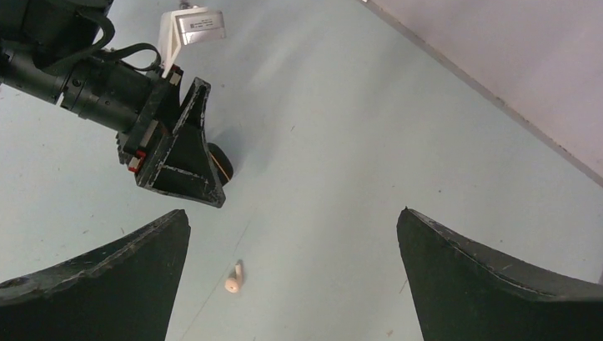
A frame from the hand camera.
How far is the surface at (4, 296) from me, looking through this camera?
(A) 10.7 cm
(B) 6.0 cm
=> B
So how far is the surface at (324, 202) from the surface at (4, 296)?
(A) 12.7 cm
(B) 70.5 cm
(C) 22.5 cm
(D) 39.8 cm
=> D
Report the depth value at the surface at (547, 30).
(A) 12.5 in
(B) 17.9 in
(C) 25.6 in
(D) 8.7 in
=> B
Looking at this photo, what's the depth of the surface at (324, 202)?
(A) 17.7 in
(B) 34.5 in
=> A
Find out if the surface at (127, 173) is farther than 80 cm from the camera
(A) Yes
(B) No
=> B
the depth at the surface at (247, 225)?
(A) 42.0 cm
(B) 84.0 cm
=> A
